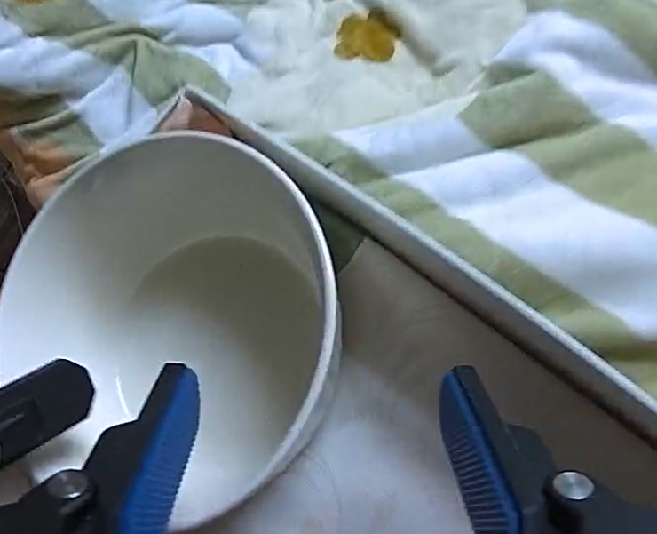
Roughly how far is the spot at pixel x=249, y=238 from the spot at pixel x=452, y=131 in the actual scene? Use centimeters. 23.9cm
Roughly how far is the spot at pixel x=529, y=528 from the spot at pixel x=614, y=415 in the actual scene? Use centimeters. 7.4cm
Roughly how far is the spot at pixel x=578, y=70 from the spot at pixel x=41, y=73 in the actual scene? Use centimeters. 50.6cm
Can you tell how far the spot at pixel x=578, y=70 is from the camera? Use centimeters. 34.9cm
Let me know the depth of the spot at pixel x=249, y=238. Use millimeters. 176mm
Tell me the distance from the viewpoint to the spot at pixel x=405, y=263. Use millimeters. 161mm
